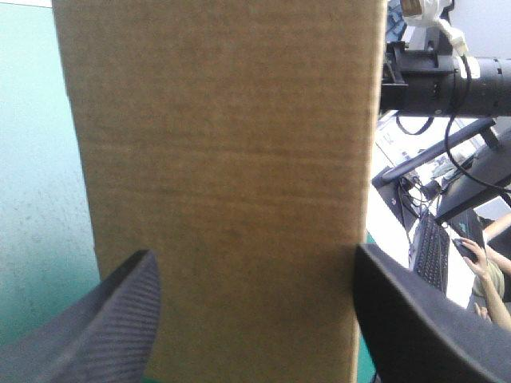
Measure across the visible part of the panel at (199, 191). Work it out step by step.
Physical size ~ 8.9 cm
Edges: (87, 191), (367, 191)
Size in the image = 367 - 87 = 280 px
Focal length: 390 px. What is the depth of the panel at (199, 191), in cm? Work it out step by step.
Distance from the camera = focal length * physical size / size in the image = 390 * 8.9 / 280 = 12.4 cm
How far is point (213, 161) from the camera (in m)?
0.116
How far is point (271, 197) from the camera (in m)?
0.116
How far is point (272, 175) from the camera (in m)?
0.113
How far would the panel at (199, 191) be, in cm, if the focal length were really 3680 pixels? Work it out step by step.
Distance from the camera = focal length * physical size / size in the image = 3680 * 8.9 / 280 = 117.0 cm
